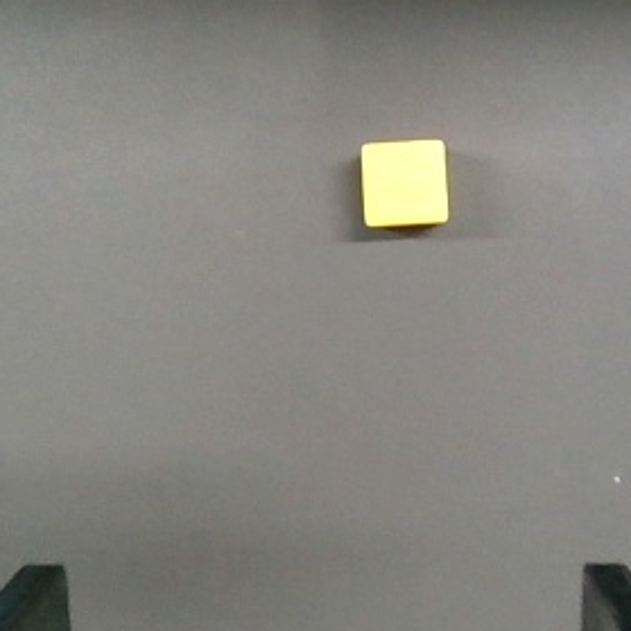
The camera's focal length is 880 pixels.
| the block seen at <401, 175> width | 2 inches |
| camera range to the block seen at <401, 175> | 21 inches |
